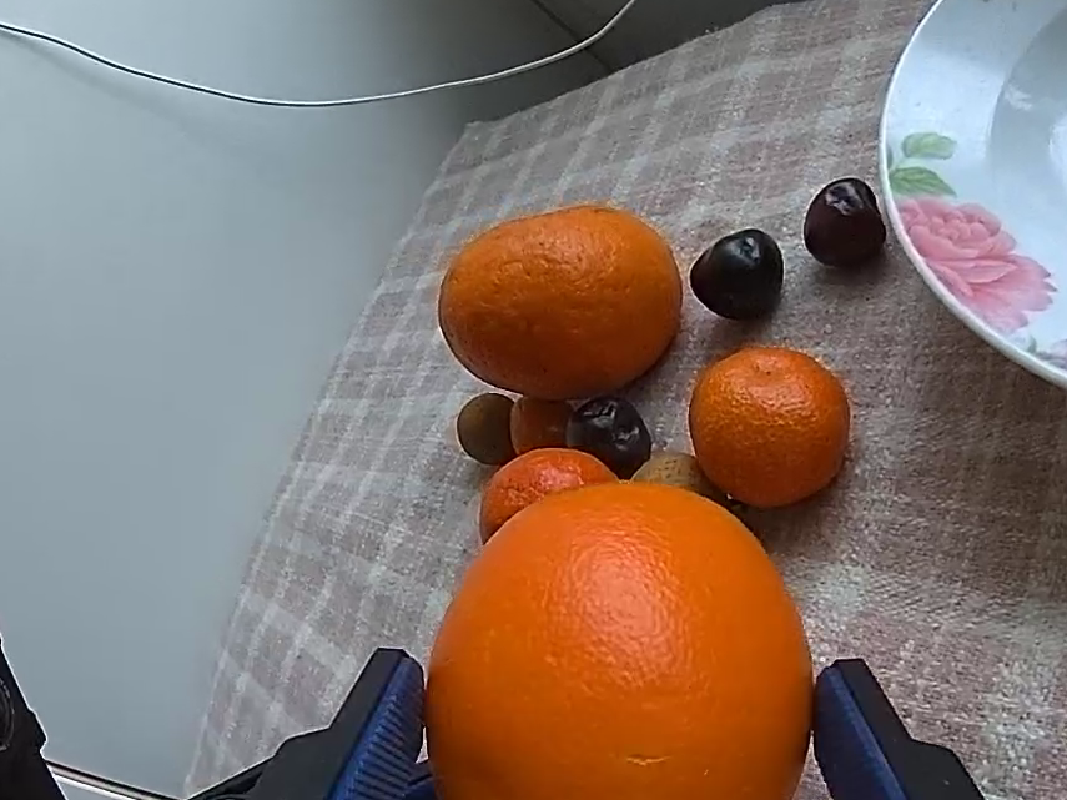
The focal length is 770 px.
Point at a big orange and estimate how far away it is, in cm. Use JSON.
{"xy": [620, 663], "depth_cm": 10.1}
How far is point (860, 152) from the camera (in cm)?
21.7
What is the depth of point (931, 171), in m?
0.157
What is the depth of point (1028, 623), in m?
0.131
